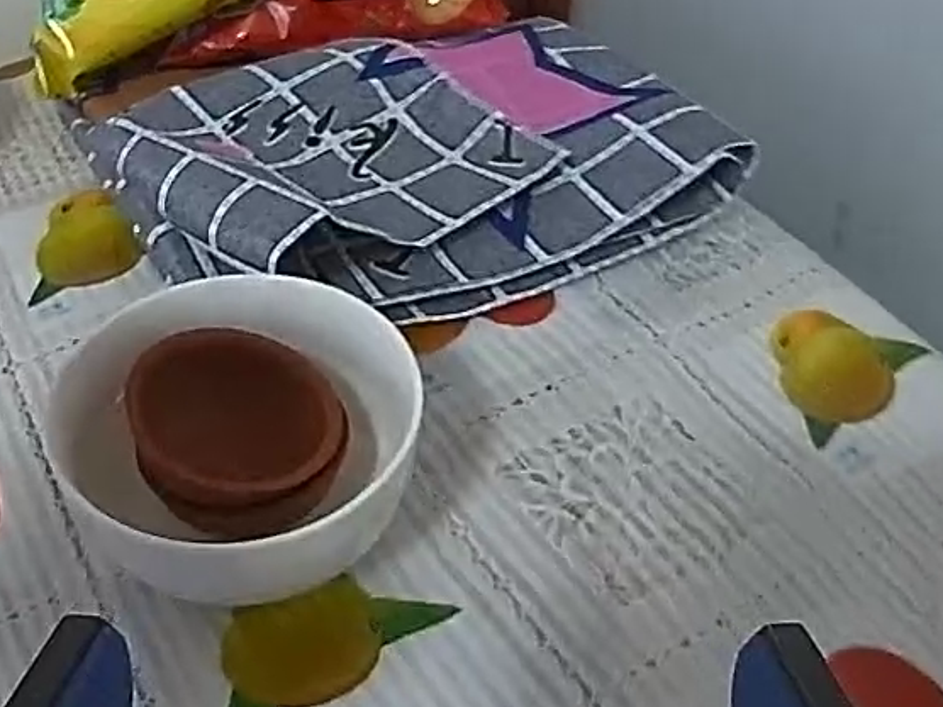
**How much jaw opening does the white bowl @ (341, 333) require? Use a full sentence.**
The real width of the white bowl @ (341, 333) is roughly 120 millimetres.

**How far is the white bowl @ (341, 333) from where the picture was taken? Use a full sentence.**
The white bowl @ (341, 333) has a depth from the camera of 363 millimetres.

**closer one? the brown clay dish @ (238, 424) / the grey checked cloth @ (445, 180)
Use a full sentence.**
Of the brown clay dish @ (238, 424) and the grey checked cloth @ (445, 180), the shallower in depth is the brown clay dish.

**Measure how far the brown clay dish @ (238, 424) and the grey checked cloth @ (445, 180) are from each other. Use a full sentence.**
distance from the brown clay dish @ (238, 424) to the grey checked cloth @ (445, 180) is roughly 182 millimetres

